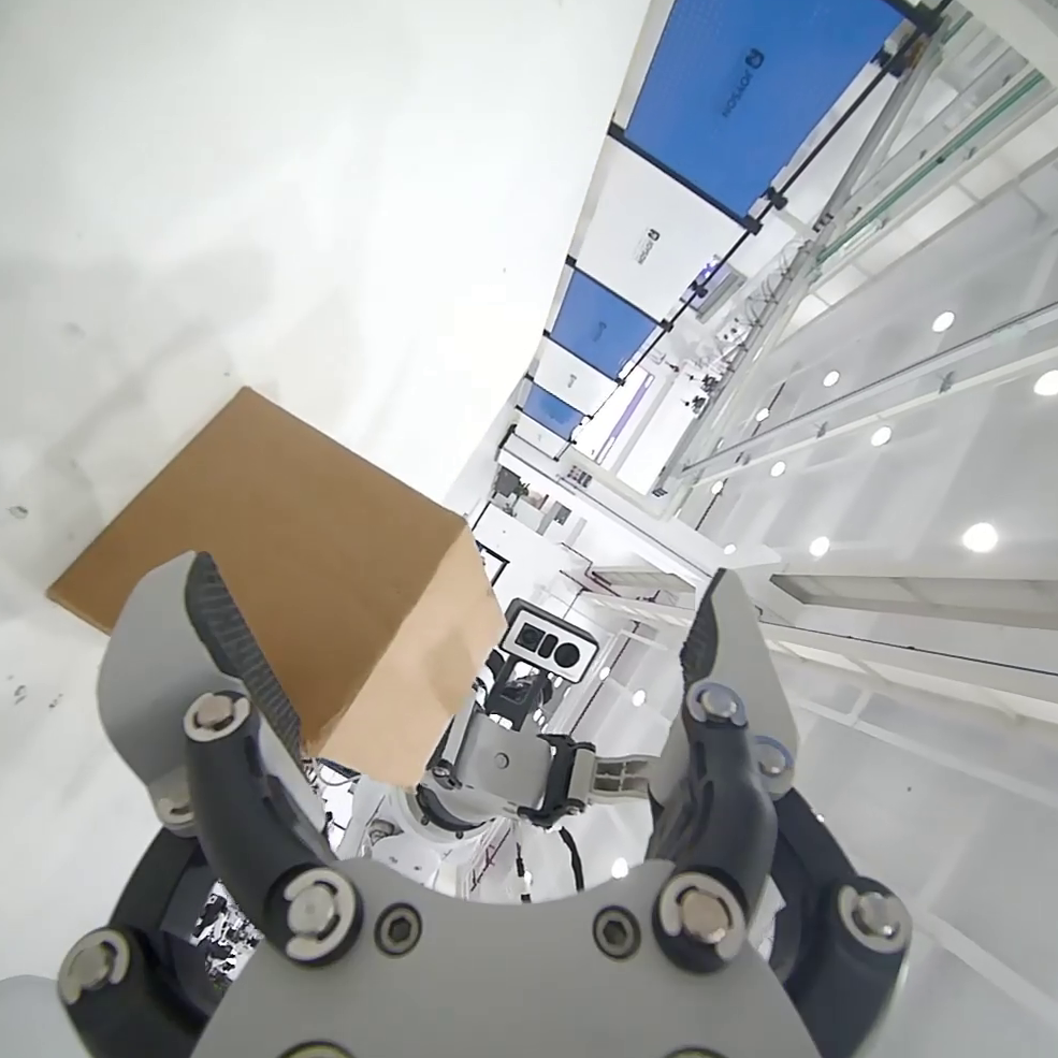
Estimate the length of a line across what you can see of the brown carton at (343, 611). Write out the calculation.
Real size ≈ 12.6 cm
Opposite edges: (144, 490), (469, 688)
Size in pixels = √((469 - 144)² + (688 - 490)²) = 381 px
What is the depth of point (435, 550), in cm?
15.4
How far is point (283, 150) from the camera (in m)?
0.115
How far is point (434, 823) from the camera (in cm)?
33.6
